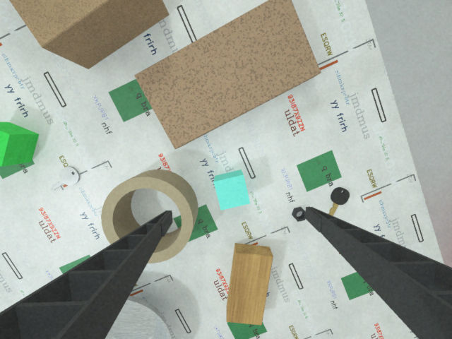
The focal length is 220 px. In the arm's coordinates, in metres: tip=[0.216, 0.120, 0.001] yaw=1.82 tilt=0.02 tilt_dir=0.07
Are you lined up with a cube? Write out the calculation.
Cube: at (231, 189)
Going straight down, the gripper lands at: (234, 186)
Offset right in the picture ≈ -0.003 m
Offset up in the picture ≈ -0.004 m
Picture right, in the arm's axes = (cos(yaw), sin(yaw)) = (cos(1.82), sin(1.82)) = (-0.247, 0.969)
Picture up, in the arm's axes = (-sin(yaw), cos(yaw)) = (-0.969, -0.247)
Move = offset right × picture right + offset up × picture up = -0.003 × (-0.247, 0.969) + (-0.004) × (-0.969, -0.247) = (0.005, -0.002) m
New position = tip + move = (0.216, 0.120) + (0.005, -0.002) = (0.221, 0.118) m
Distance to move = √(0.005² + (-0.002)²) = 0.005 m
Lined up (within 0.02 m)? 0.005 < 0.02, so yes
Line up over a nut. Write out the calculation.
Nut: at (296, 211)
Going straight down, the gripper lands at: (234, 186)
Offset right in the picture ≈ 0.082 m
Offset up in the picture ≈ -0.043 m
Picture right, in the arm's axes = (cos(yaw), sin(yaw)) = (cos(1.82), sin(1.82)) = (-0.247, 0.969)
Picture up, in the arm's axes = (-sin(yaw), cos(yaw)) = (-0.969, -0.247)
Move = offset right × picture right + offset up × picture up = 0.082 × (-0.247, 0.969) + (-0.043) × (-0.969, -0.247) = (0.021, 0.090) m
New position = tip + move = (0.216, 0.120) + (0.021, 0.090) = (0.237, 0.210) m
Distance to move = √(0.021² + 0.090²) = 0.092 m
Lined up already (within 0.02 m)? 0.092 ≥ 0.02, so no
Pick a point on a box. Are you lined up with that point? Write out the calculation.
Box: at (229, 71)
Going straight down, the gripper lands at: (234, 186)
Offset right in the picture ≈ -0.002 m
Offset up in the picture ≈ 0.126 m
Picture right, in the arm's axes = (cos(yaw), sin(yaw)) = (cos(1.82), sin(1.82)) = (-0.247, 0.969)
Picture up, in the arm's axes = (-sin(yaw), cos(yaw)) = (-0.969, -0.247)
Move = offset right × picture right + offset up × picture up = -0.002 × (-0.247, 0.969) + 0.126 × (-0.969, -0.247) = (-0.122, -0.033) m
New position = tip + move = (0.216, 0.120) + (-0.122, -0.033) = (0.094, 0.087) m
Distance to move = √((-0.122)² + (-0.033)²) = 0.126 m
Lined up (within 0.02 m)? 0.126 ≥ 0.02, so no
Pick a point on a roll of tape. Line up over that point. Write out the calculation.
Roll of tape: at (126, 222)
Going straight down, the gripper lands at: (234, 186)
Offset right in the picture ≈ -0.134 m
Offset up in the picture ≈ -0.046 m
Picture right, in the arm's axes = (cos(yaw), sin(yaw)) = (cos(1.82), sin(1.82)) = (-0.247, 0.969)
Picture up, in the arm's axes = (-sin(yaw), cos(yaw)) = (-0.969, -0.247)
Move = offset right × picture right + offset up × picture up = -0.134 × (-0.247, 0.969) + (-0.046) × (-0.969, -0.247) = (0.078, -0.118) m
New position = tip + move = (0.216, 0.120) + (0.078, -0.118) = (0.294, 0.002) m
Distance to move = √(0.078² + (-0.118)²) = 0.141 m
Lined up already (within 0.02 m)? 0.141 ≥ 0.02, so no
